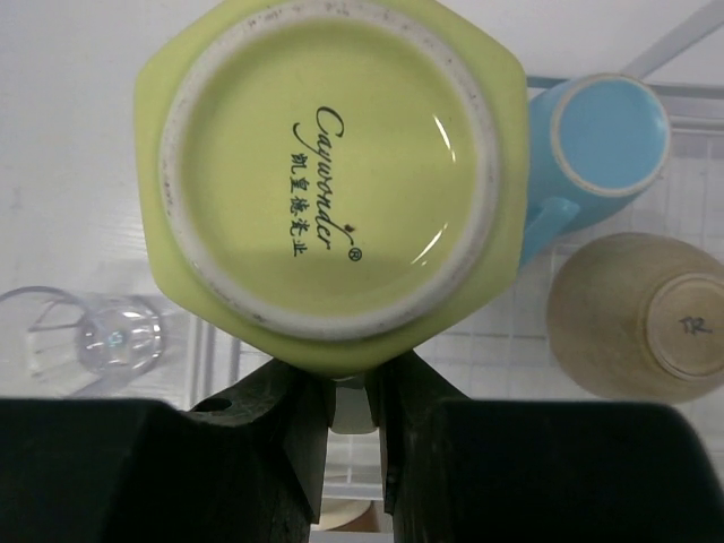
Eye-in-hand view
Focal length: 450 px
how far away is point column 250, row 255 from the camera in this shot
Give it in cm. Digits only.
8.0
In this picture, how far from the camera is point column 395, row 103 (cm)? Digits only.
7.8
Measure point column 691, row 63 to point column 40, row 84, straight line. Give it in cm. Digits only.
51.4
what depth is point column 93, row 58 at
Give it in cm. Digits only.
34.4
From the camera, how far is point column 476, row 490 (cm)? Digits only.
3.0
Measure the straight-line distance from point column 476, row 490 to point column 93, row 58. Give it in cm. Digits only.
42.6
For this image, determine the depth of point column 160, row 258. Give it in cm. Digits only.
8.3
